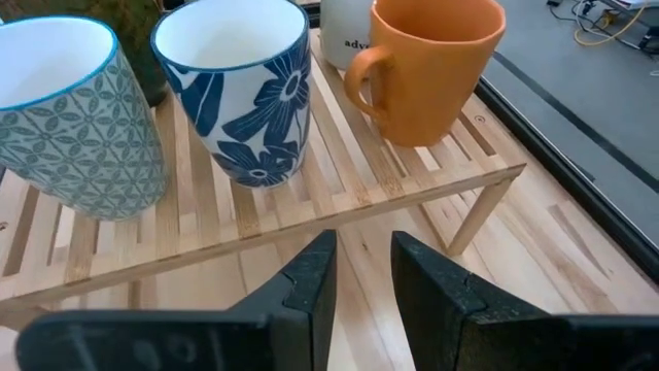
**Question:** Moving forward 0.17 m along where it's aimed, does the hand stay short of the blue-flowered mug at pixel (248, 87)?
a) Yes
b) No
**Answer:** b

**Question:** Find the offset of the orange mug at pixel (438, 62) from the fingertip point, expressed in the gripper frame.
a) left: 0.057 m, then up: 0.055 m, then forward: 0.125 m
b) right: 0.057 m, then down: 0.055 m, then forward: 0.125 m
c) left: 0.057 m, then down: 0.055 m, then forward: 0.125 m
d) right: 0.057 m, then up: 0.055 m, then forward: 0.125 m
**Answer:** d

**Question:** Move the jaws to point at the blue-flowered mug at pixel (248, 87): how far each way?
a) right: 0.052 m, then up: 0.043 m
b) right: 0.052 m, then down: 0.043 m
c) left: 0.052 m, then down: 0.043 m
d) left: 0.052 m, then up: 0.043 m
**Answer:** d

